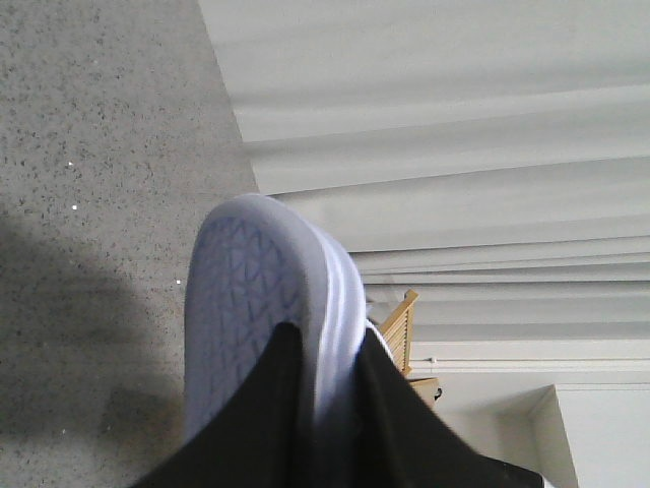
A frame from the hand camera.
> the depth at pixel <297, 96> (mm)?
698 mm, roughly.
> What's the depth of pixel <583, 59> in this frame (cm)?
64.4 cm.
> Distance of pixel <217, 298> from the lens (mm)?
It's roughly 163 mm from the lens.
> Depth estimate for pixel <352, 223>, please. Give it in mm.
I'd say 930 mm.
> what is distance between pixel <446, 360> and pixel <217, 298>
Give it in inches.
About 53.8 in.
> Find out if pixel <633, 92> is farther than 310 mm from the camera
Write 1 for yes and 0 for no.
1
